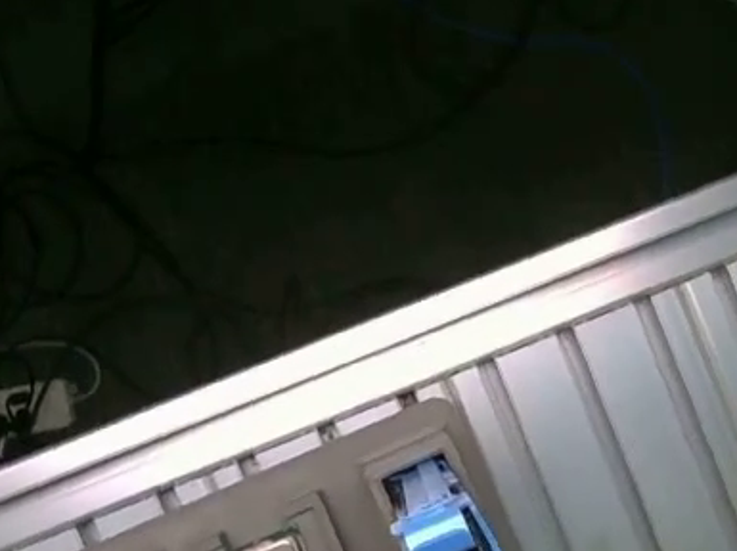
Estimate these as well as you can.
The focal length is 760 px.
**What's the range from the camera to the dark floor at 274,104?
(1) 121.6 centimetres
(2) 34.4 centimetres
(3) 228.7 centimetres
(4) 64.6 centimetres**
(1) 121.6 centimetres

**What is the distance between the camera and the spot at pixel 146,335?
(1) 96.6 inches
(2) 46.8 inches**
(2) 46.8 inches

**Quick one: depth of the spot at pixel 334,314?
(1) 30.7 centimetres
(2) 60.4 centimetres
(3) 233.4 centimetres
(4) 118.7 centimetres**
(4) 118.7 centimetres

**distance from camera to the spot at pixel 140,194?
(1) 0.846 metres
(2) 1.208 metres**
(2) 1.208 metres

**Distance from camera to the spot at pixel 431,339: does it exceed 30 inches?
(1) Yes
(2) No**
(2) No

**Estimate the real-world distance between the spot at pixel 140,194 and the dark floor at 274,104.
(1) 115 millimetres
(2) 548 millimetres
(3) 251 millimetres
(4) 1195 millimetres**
(3) 251 millimetres

